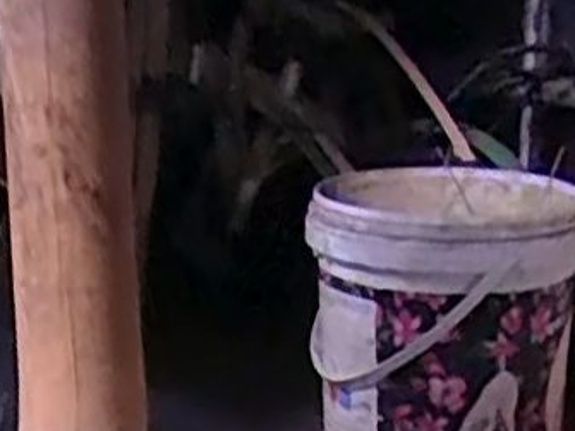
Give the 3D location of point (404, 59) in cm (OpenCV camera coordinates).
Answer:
(20.5, -27.3, 204.6)

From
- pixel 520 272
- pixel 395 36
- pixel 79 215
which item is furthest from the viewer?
pixel 395 36

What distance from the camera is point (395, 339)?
122.6cm

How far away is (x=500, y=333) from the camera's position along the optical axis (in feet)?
3.98

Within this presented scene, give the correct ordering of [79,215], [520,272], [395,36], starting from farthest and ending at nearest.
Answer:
[395,36] > [520,272] > [79,215]

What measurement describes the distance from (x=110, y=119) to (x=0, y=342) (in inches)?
7.88

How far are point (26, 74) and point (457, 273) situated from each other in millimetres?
759

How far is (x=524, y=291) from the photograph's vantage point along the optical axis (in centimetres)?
120.8

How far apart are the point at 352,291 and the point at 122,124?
0.69m

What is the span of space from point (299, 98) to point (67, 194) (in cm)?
145.0

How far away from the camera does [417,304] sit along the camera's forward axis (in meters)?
1.20

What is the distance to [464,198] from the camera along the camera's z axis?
148.2 cm

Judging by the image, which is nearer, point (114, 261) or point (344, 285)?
point (114, 261)

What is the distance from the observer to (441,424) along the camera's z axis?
1.24m

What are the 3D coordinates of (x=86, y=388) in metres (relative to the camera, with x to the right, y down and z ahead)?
(-0.089, 0.077, 0.516)

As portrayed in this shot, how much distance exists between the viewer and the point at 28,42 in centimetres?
50.3

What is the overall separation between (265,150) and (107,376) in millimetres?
1389

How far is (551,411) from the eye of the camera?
1.28 metres

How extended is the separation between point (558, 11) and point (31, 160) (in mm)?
1243

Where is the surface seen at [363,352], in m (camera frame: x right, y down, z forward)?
(0.082, 0.150, 1.262)

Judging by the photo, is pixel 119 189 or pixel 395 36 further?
pixel 395 36

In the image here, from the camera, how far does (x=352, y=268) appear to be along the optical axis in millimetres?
1228

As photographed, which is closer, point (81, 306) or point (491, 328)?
point (81, 306)
